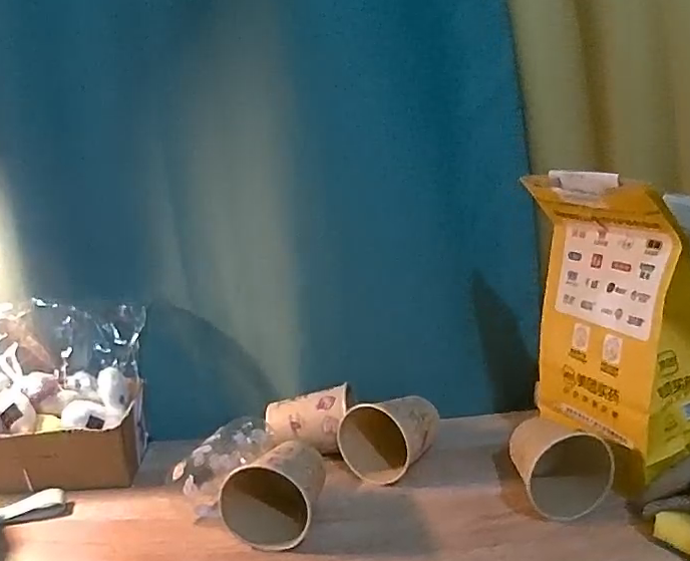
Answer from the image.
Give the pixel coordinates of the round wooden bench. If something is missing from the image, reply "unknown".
unknown
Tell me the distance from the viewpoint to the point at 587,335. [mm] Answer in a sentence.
Looking through the camera, the point at 587,335 is about 484 millimeters away.
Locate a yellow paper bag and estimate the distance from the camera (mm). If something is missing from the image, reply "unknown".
624,333, 441 millimeters
